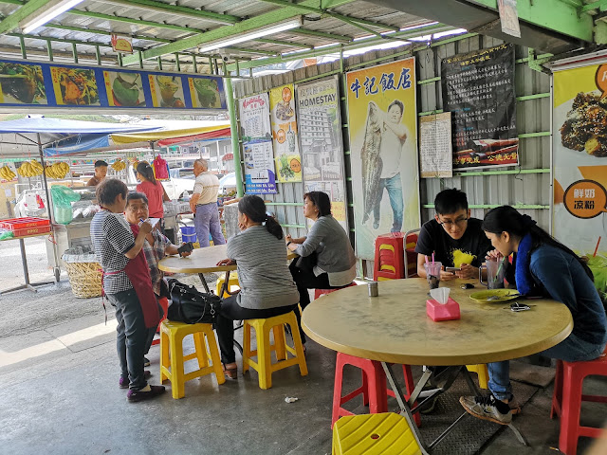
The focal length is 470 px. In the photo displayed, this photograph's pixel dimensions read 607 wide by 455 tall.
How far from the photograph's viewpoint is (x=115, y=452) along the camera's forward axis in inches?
107

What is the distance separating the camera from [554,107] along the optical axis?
4.09m

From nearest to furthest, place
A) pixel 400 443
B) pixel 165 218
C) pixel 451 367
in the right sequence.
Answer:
pixel 400 443, pixel 451 367, pixel 165 218

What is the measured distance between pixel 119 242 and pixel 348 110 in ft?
11.5

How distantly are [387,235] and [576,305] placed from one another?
2.63 metres

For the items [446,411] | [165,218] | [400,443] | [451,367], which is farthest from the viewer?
[165,218]

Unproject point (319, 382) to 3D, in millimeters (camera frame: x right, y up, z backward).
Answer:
(114, -1126, -3396)

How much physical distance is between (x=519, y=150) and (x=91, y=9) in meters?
4.14

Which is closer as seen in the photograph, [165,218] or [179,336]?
[179,336]

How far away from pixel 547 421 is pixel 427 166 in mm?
3034

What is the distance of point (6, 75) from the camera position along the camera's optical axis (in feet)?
14.0

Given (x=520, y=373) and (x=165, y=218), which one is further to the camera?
(x=165, y=218)

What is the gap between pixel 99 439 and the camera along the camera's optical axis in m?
2.87

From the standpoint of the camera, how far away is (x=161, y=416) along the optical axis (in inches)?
121

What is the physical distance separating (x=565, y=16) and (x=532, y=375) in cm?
261

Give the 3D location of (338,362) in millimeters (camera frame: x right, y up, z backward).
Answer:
(193, -754, -2607)

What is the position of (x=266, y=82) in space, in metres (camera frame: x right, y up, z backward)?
(-0.55, 2.12, -6.84)

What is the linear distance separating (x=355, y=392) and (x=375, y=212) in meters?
3.13

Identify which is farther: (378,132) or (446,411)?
(378,132)

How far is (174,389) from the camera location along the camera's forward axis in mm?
3295

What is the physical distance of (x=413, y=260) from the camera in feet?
14.6

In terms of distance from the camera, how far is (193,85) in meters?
5.60

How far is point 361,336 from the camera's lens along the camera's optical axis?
1.98 metres
